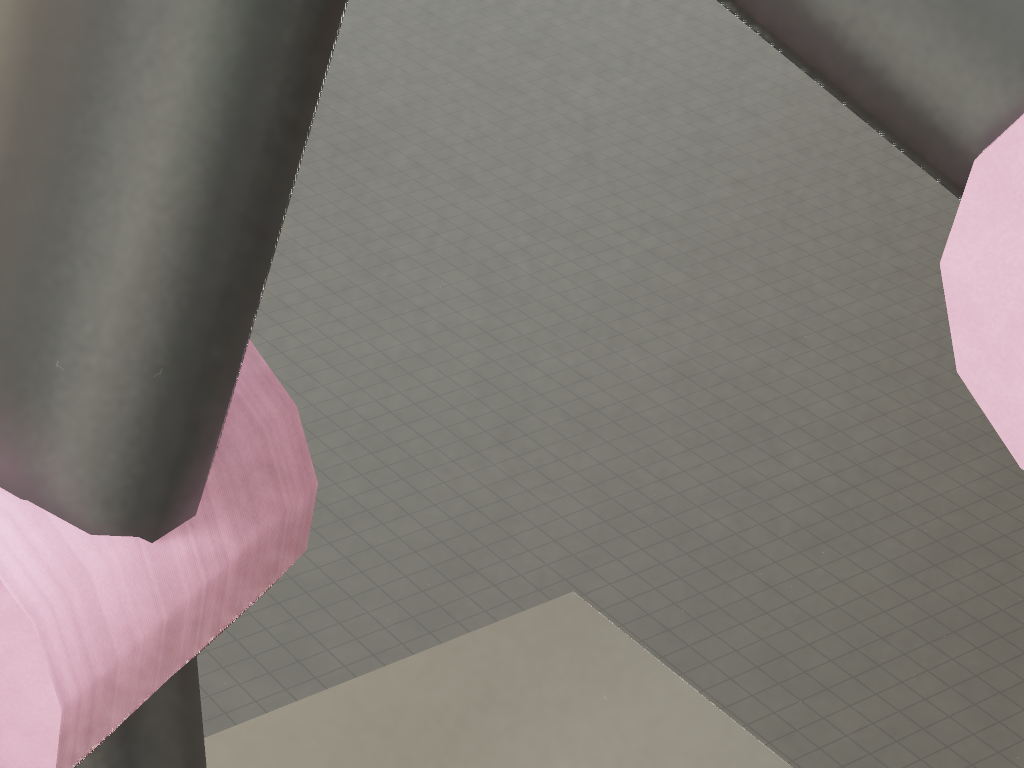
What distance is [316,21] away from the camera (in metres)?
0.448

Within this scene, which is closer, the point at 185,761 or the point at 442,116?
the point at 185,761

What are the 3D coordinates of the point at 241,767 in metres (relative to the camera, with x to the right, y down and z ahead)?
(-0.088, 0.124, 0.790)

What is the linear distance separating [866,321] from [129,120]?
2.529 metres

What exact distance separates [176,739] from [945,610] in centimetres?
190.7

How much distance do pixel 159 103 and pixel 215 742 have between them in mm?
398

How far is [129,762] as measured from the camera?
21.78 inches

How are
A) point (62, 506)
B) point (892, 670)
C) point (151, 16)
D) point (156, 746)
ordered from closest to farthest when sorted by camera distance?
point (151, 16), point (62, 506), point (156, 746), point (892, 670)

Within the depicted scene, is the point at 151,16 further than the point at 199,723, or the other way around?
the point at 199,723

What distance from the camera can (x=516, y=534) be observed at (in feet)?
8.279

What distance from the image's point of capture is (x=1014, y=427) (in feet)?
1.379

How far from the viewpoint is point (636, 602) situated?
2.414 meters

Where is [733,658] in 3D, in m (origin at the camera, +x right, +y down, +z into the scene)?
(0.212, 0.263, 2.331)

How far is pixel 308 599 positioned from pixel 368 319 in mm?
594

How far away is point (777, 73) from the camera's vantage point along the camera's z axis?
3.604 metres

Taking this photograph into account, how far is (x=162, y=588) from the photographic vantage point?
52.6 centimetres

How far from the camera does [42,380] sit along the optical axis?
0.482m

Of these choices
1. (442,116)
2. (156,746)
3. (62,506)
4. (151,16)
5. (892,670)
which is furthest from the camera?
(442,116)

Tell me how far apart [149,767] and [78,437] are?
10.3 centimetres

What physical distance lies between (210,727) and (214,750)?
4.826 feet

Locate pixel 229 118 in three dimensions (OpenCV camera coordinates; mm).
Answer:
(-52, -49, 449)

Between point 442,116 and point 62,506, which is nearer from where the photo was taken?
point 62,506

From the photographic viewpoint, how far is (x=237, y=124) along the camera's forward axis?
1.481 feet
